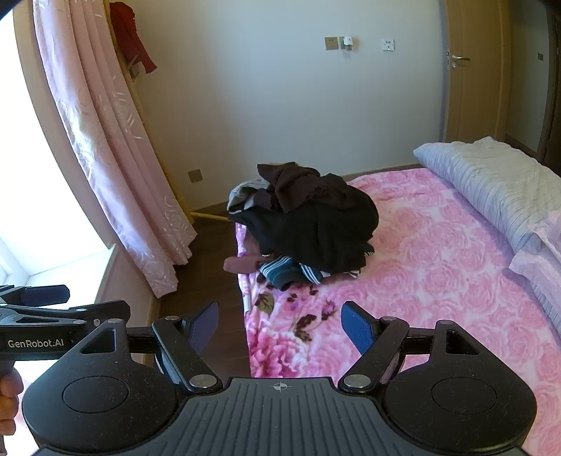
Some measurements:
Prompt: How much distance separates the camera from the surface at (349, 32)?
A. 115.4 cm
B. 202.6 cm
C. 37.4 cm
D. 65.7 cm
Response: A

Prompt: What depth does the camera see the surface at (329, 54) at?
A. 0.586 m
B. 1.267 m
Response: B

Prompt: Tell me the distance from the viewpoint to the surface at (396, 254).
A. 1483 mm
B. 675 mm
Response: B

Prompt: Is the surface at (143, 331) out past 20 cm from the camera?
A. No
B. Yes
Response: A

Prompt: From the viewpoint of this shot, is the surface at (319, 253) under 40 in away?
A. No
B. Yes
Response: B

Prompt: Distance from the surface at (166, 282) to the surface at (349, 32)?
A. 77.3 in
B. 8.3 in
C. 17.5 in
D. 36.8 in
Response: A

